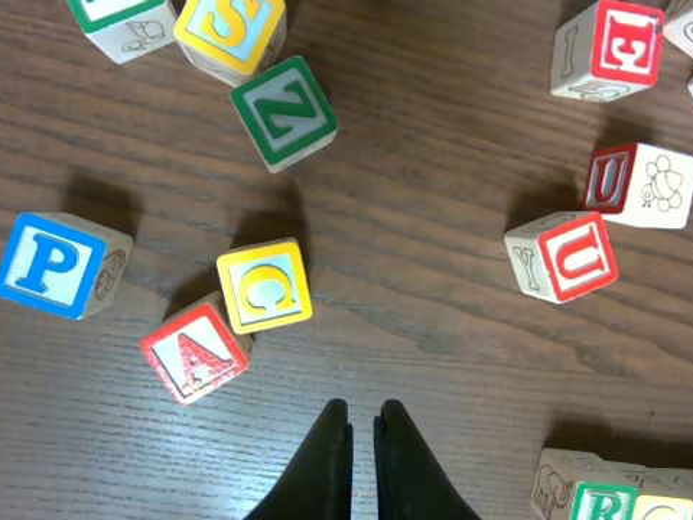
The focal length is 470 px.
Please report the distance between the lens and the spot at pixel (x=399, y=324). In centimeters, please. Somewhere near 21.1 cm.
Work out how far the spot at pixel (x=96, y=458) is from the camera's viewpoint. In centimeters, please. About 19.9 cm from the camera.
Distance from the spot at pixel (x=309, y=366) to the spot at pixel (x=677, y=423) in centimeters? Roughly 19.1 cm.
